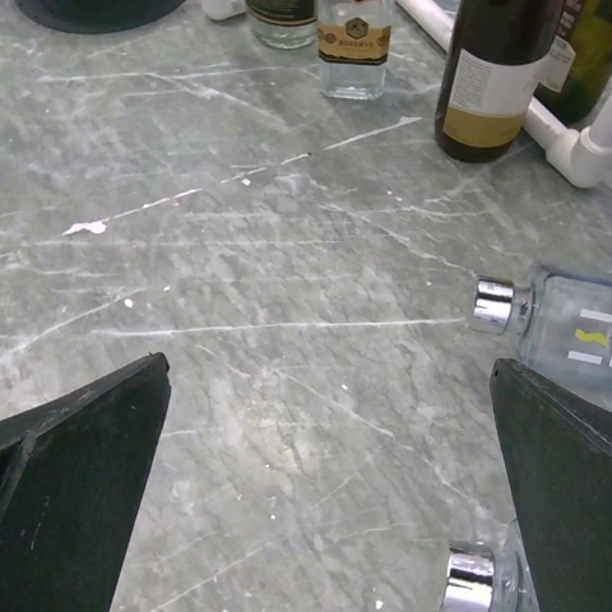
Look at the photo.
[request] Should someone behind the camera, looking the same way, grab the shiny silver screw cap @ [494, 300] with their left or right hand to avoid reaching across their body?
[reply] right
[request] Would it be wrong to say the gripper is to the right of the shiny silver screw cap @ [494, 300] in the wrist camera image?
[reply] yes
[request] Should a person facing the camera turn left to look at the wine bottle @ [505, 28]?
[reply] yes
